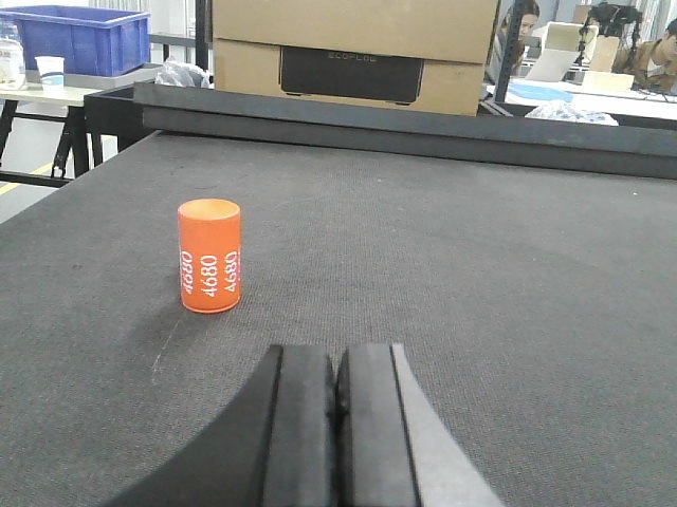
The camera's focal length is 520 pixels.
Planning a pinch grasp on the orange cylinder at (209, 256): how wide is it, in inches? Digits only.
1.8

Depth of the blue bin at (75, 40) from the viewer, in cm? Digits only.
142.2

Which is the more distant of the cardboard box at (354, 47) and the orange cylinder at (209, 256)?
cardboard box

